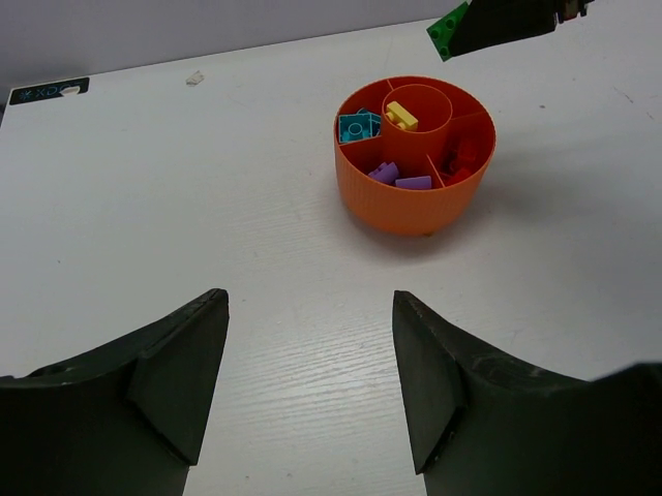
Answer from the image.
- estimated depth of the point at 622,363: 356 millimeters
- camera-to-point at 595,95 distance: 520 millimeters
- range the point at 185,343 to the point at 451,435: 68 millimeters
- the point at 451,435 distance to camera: 79 millimeters
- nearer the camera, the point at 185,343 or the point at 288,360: The point at 185,343
